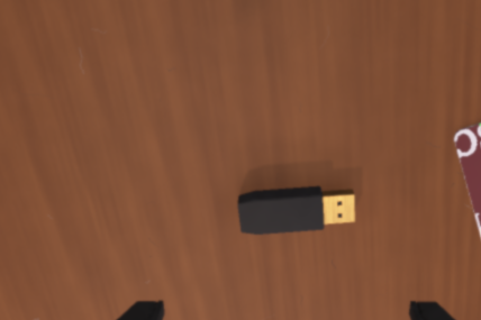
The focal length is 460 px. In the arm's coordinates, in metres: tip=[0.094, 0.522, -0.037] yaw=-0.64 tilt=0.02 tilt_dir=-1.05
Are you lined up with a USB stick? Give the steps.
USB stick: at (293, 209)
Spot straight below the gripper: (286, 220)
Offset right in the picture ≈ 0.003 m
Offset up in the picture ≈ 0.005 m
Picture right, in the arm's axes = (cos(yaw), sin(yaw)) = (cos(-0.64), sin(-0.64)) = (0.802, -0.597)
Picture up, in the arm's axes = (-sin(yaw), cos(yaw)) = (0.597, 0.802)
Move = offset right × picture right + offset up × picture up = 0.003 × (0.802, -0.597) + 0.005 × (0.597, 0.802) = (0.005, 0.002) m
Target = tip + move = (0.094, 0.522) + (0.005, 0.002) = (0.099, 0.524) m
Distance to move = √(0.005² + 0.002²) = 0.005 m
Lined up (within 0.02 m)? 0.005 < 0.02, so yes
